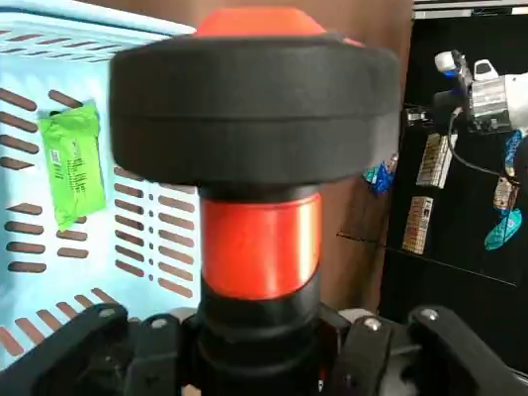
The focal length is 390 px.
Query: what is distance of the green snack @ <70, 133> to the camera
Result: 39.1cm
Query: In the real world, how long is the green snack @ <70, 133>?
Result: 11.4cm
